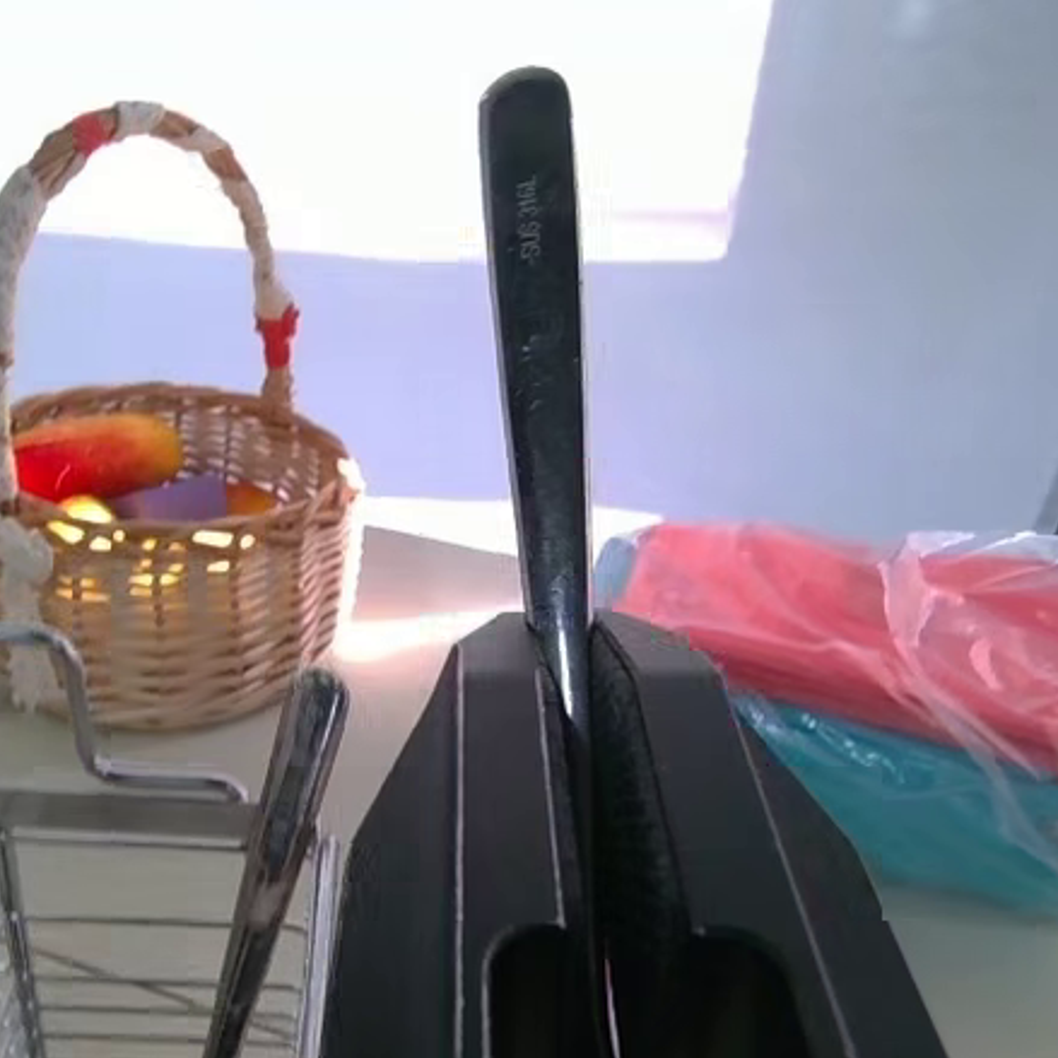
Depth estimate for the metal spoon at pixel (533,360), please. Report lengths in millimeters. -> 93mm
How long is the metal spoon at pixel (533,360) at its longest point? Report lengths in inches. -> 2.4in
